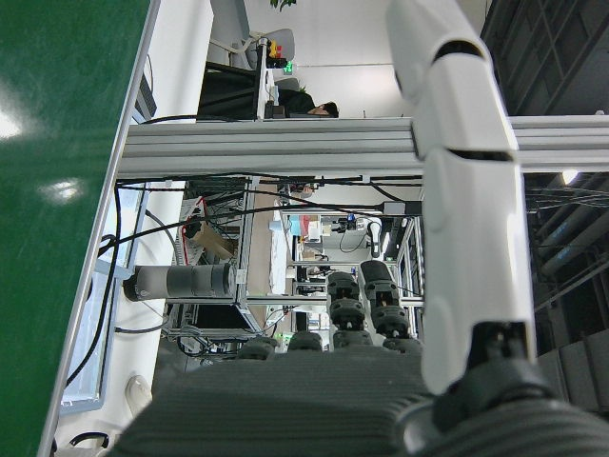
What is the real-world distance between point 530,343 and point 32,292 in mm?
269

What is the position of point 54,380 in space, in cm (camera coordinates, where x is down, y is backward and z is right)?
(9.4, -27.8, -15.9)

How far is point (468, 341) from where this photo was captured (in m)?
0.074

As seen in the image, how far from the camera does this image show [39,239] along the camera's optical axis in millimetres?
261

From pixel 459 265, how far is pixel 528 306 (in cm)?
1.3

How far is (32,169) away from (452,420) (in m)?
0.266

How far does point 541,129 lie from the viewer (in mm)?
498

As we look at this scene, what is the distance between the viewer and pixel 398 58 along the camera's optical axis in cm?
13.5

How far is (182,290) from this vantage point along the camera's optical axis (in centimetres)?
96.9

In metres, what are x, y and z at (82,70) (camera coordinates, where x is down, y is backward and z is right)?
(-0.111, -0.304, -0.155)

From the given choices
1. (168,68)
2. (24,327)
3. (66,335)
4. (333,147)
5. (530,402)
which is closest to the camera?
(530,402)

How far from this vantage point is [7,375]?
0.778 feet

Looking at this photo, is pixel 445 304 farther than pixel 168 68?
No

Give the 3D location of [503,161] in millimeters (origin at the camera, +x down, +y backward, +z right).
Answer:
(-16, -99, 45)

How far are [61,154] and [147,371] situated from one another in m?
0.930

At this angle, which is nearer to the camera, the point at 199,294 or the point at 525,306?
the point at 525,306

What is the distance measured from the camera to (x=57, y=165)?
0.909 ft

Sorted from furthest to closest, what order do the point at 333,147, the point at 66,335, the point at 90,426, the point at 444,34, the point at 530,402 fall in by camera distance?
the point at 90,426 > the point at 333,147 > the point at 66,335 > the point at 444,34 > the point at 530,402

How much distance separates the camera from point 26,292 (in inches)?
9.85

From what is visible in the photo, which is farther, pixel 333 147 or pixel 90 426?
pixel 90 426

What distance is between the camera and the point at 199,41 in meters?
1.511

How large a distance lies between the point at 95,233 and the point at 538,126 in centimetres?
47.1

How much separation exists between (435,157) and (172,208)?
46.54 inches
